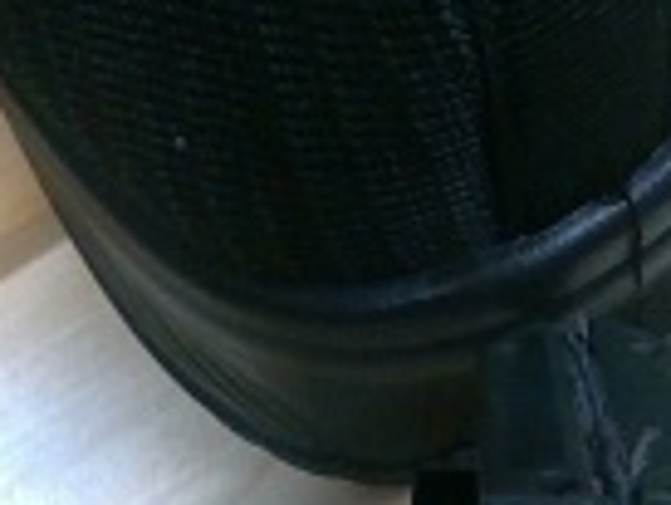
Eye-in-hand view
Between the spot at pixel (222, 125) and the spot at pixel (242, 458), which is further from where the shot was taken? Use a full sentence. Comparing the spot at pixel (222, 125) and the spot at pixel (242, 458), the more distant object is the spot at pixel (242, 458).
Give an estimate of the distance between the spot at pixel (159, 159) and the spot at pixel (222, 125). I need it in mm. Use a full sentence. Between the spot at pixel (159, 159) and the spot at pixel (222, 125), the distance is 9mm.
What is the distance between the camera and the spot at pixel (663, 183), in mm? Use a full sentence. The estimated depth of the spot at pixel (663, 183) from the camera is 101mm.
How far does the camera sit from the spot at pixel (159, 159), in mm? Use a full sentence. Seen from the camera, the spot at pixel (159, 159) lies at a depth of 109mm.
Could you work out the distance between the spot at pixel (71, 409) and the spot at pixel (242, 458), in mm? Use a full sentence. The real-world distance between the spot at pixel (71, 409) and the spot at pixel (242, 458) is approximately 26mm.
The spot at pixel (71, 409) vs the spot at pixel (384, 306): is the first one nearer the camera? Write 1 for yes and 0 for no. 0
